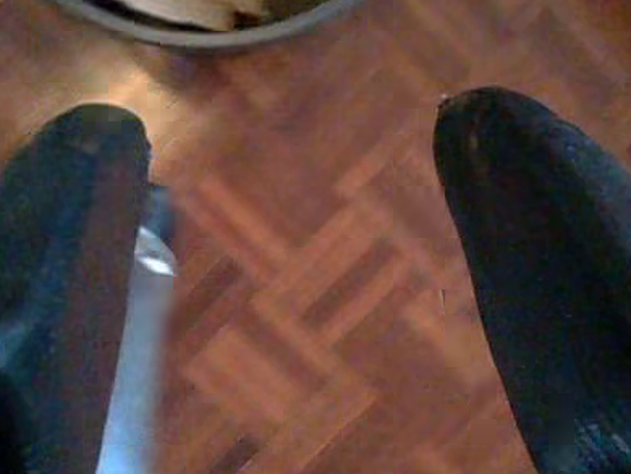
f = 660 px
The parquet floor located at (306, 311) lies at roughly 70 centimeters from the camera.
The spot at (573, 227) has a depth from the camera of 7 centimeters.
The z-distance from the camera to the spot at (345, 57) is 66 centimeters.
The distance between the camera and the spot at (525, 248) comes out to 7 centimeters.
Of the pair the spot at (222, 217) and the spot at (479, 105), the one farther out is the spot at (222, 217).
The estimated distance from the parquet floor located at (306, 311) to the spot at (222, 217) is 13 centimeters.
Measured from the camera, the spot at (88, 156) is 7 centimeters away.
